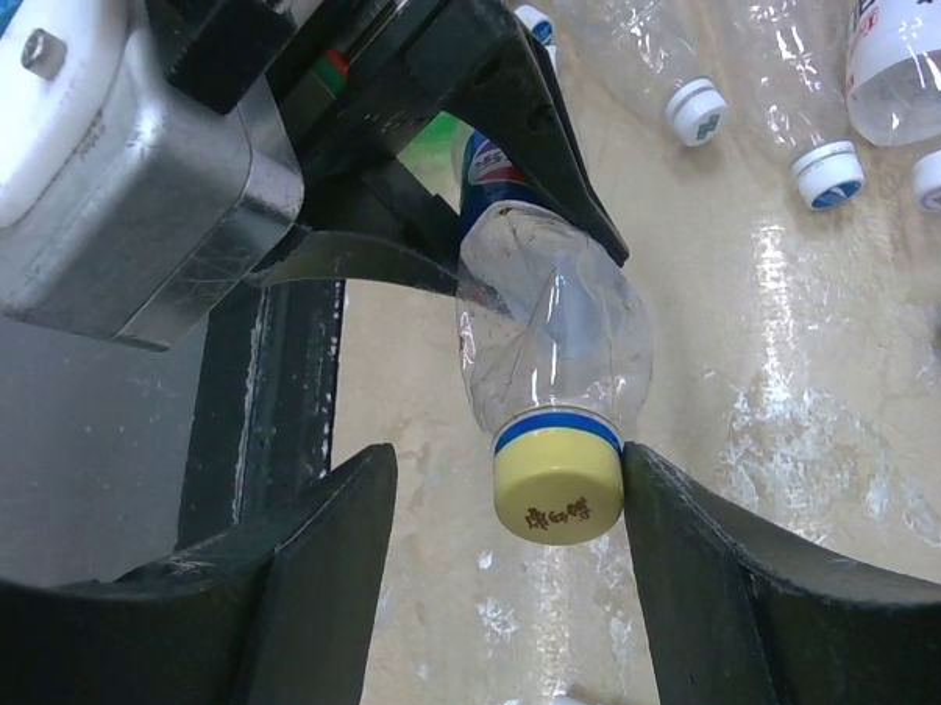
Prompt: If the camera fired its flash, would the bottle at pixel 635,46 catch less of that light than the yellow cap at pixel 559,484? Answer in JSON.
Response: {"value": "yes"}

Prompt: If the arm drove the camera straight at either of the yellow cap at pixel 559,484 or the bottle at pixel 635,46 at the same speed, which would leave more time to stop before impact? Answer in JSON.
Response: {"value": "the bottle"}

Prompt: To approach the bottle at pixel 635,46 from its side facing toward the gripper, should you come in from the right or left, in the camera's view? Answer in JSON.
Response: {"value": "left"}

